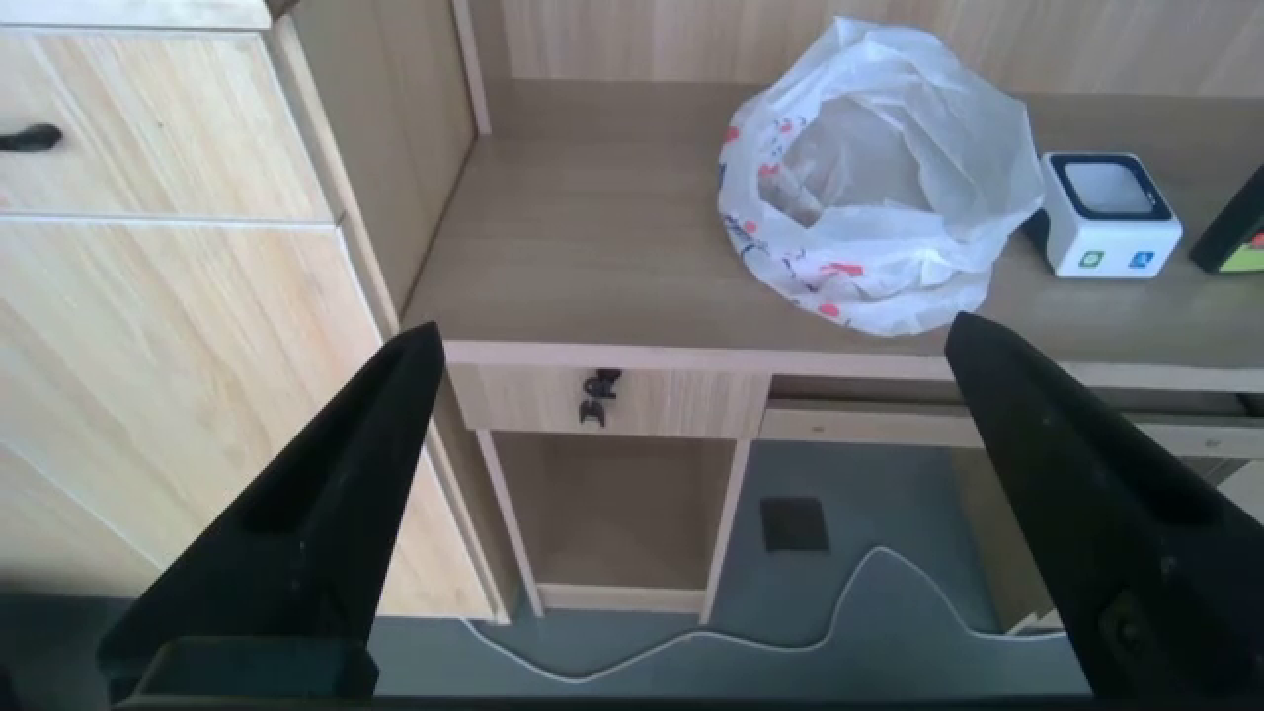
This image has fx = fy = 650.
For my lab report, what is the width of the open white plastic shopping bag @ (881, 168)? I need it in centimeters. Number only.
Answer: 26.6
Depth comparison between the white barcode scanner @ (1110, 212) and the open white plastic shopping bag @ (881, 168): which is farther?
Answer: open white plastic shopping bag
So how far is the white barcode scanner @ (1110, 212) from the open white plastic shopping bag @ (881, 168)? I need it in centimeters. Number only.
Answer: 20.5
